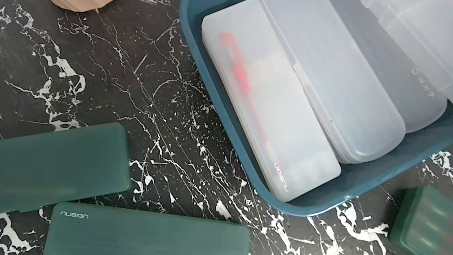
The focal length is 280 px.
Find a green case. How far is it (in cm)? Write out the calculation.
Position in the image: (21, 174)
Edges: (16, 138), (27, 211)
Span in pixels = √((27 - 16)² + (211 - 138)²) = 74 px
Real span ≈ 6.9 cm
Distance from the camera = focal length × real span / span in pixels = 280 × 6.9 / 74 = 26.1 cm
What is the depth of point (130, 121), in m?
0.328
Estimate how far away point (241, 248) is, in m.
0.278
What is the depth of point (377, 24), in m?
0.325
